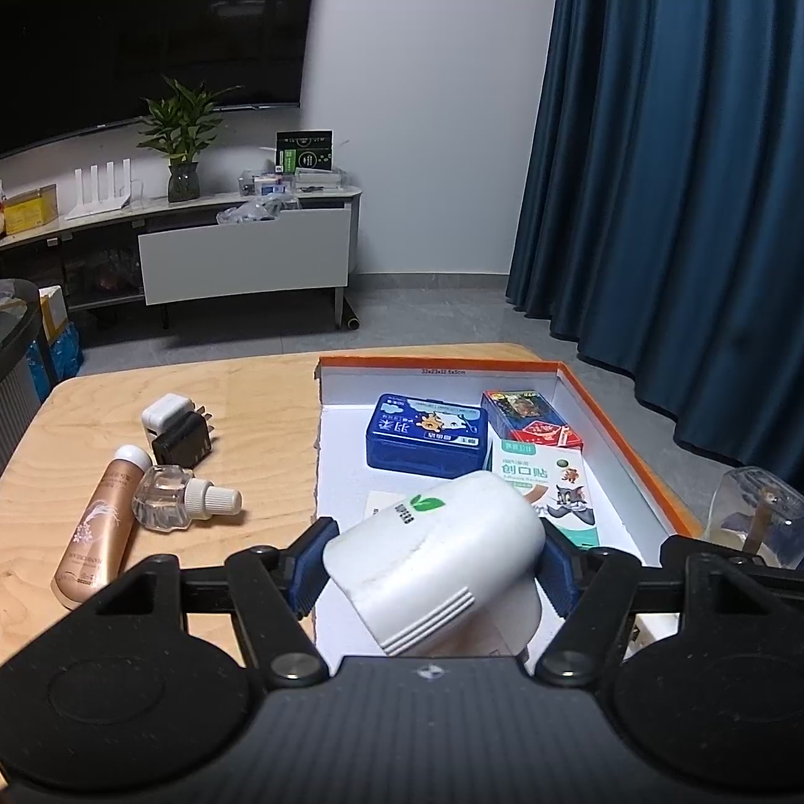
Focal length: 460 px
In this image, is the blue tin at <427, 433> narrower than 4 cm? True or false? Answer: false
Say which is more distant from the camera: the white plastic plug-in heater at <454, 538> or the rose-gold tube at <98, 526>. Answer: rose-gold tube
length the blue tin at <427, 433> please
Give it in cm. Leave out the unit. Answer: 8.9
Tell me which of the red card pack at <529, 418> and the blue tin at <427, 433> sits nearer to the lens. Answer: blue tin
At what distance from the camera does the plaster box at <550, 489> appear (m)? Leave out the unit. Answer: 0.299
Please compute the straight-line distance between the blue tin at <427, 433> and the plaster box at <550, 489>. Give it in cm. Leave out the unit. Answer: 9.7
